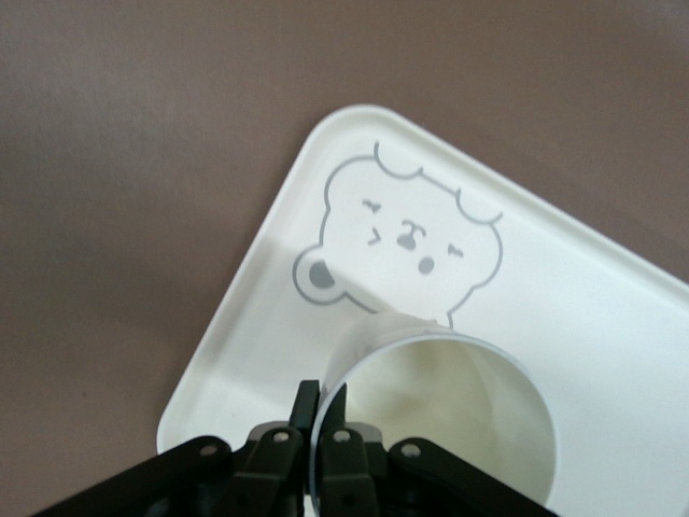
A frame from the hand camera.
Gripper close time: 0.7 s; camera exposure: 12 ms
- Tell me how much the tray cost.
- The photo doesn't show what the tray cost, so I can't tell.
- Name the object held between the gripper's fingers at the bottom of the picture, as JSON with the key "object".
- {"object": "cup"}
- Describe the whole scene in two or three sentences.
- A black gripper reaches in from the bottom and grasps the rim of a white cup. Behind it, a white tray with a grey line drawing of a cartoon animal's face lies on a plain brown surface.
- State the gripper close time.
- 0.7 s
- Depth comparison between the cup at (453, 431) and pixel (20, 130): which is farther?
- pixel (20, 130)
